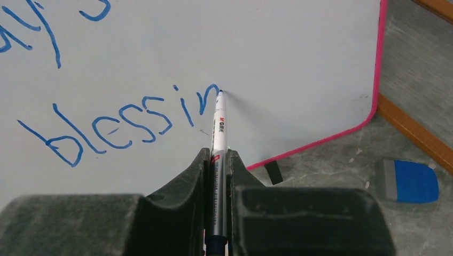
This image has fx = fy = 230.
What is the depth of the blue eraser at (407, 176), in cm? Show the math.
Real size ≈ 4.2 cm
Endpoints: (405, 201), (409, 161)
Apparent size = √((409 - 405)² + (201 - 161)²) = 40 px
Depth = focal length · real size / apparent size = 230 · 4.2 / 40 = 24.1 cm
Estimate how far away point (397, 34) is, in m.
0.322
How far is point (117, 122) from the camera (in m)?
0.195
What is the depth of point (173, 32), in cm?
16.1
